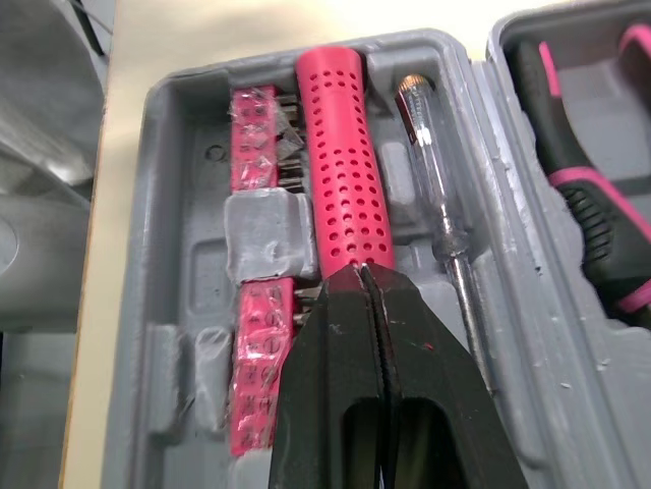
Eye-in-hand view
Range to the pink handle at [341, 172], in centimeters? 12.5 cm.
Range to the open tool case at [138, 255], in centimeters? 12.9 cm.
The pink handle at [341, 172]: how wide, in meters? 0.022 m.
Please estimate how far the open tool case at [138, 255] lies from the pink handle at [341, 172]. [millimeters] 71 mm.
